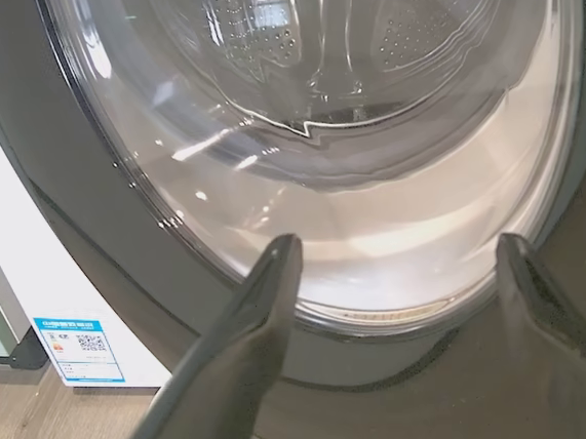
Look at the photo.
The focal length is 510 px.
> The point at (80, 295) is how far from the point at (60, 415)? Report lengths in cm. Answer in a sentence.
The real-world distance between the point at (60, 415) and the point at (80, 295) is approximately 20.1 centimetres.
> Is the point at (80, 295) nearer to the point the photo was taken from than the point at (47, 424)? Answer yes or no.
Yes
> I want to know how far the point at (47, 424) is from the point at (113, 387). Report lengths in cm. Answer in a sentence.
A straight line from the point at (47, 424) to the point at (113, 387) would be 7.4 centimetres long.
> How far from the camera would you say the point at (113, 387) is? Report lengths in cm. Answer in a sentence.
The camera depth at the point at (113, 387) is 66.5 centimetres.
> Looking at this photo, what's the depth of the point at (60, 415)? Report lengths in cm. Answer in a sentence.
In camera coordinates, the point at (60, 415) has a depth of 65.2 centimetres.
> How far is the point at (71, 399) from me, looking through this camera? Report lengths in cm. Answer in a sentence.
The z-distance from the camera to the point at (71, 399) is 66.8 centimetres.
